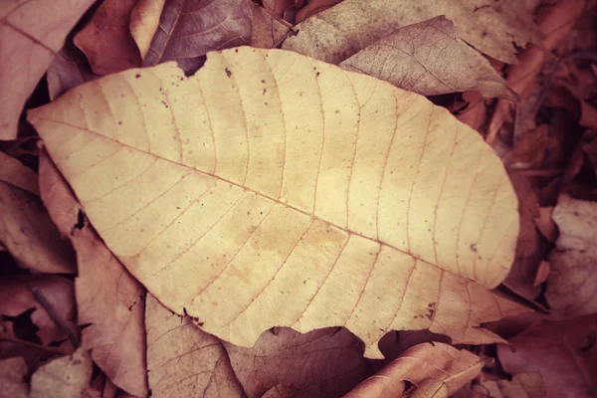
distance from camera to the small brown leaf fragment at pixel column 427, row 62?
Around 8.3 in
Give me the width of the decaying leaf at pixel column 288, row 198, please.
Around 3.8 in
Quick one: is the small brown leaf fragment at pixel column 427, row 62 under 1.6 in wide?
Yes
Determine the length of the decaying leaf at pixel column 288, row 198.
Around 6.6 in
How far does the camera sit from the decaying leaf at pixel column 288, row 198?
Around 7.4 in
